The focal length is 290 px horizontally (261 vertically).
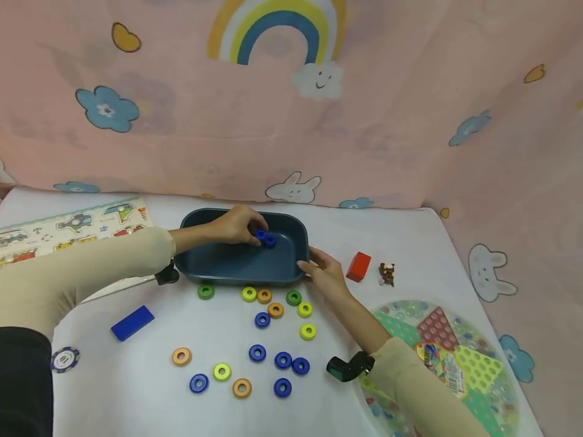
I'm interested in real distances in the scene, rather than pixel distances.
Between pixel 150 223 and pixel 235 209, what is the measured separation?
217 mm

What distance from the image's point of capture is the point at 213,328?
0.491 meters

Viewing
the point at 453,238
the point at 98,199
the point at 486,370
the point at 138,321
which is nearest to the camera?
the point at 138,321

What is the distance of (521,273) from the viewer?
0.544 meters

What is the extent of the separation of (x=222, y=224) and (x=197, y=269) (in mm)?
145

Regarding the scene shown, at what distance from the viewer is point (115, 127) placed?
1.415ft

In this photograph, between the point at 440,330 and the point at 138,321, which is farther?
the point at 440,330

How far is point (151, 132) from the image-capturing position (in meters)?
0.443

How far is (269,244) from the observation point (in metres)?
0.602

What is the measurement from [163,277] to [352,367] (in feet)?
1.034

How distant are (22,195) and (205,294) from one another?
0.487m

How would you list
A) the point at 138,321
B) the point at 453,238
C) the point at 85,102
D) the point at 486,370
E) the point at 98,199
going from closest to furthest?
the point at 85,102 → the point at 138,321 → the point at 486,370 → the point at 98,199 → the point at 453,238

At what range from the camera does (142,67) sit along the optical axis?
361 millimetres

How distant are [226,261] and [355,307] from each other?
26.7cm

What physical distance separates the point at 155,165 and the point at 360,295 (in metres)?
0.489

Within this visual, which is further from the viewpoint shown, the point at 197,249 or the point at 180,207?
the point at 180,207

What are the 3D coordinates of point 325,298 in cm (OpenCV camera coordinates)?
(5.5, 14.3, 46.4)

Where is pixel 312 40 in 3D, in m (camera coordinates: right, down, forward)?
(0.027, -0.252, 0.369)

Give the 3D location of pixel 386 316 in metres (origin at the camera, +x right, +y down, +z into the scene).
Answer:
(0.181, 0.208, 0.561)

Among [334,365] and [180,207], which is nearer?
[334,365]

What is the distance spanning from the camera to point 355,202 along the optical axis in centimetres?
69.9

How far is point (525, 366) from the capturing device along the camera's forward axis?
0.535 m

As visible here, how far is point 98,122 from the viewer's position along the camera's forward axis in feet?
1.385
